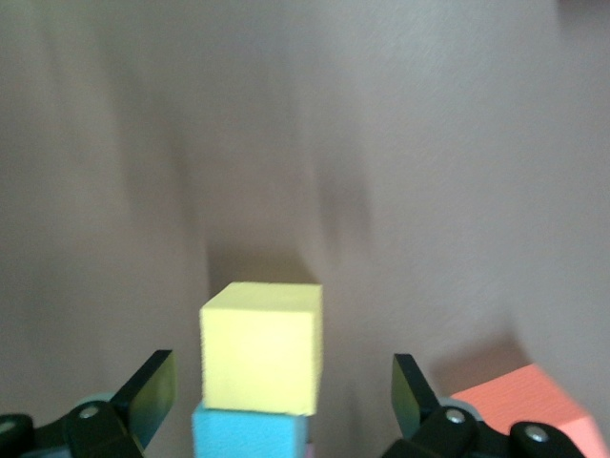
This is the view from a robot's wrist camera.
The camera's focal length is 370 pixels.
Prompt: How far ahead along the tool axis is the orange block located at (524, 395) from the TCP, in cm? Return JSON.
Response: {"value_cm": 5.2}

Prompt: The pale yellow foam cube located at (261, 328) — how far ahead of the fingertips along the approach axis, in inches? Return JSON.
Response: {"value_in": 1.4}

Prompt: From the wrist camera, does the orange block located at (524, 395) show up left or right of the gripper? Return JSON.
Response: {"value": "right"}

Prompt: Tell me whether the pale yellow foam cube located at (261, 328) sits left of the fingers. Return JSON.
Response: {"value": true}

